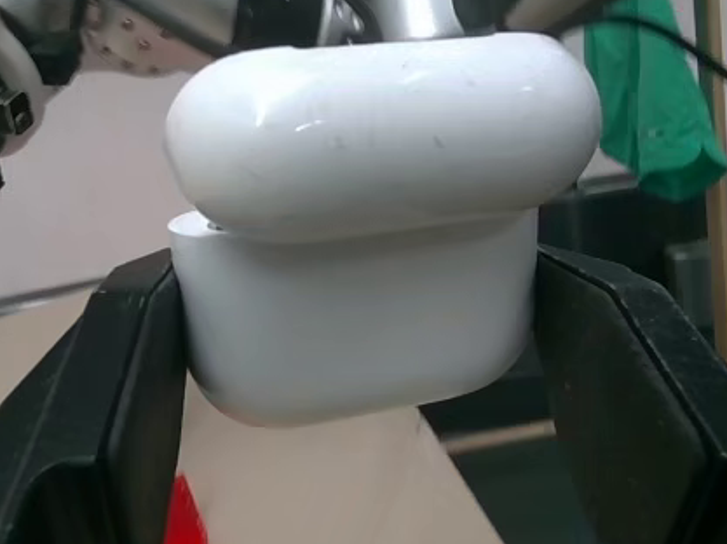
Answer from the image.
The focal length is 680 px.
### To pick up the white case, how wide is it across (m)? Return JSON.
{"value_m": 0.047}

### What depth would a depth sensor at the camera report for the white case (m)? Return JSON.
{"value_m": 0.077}

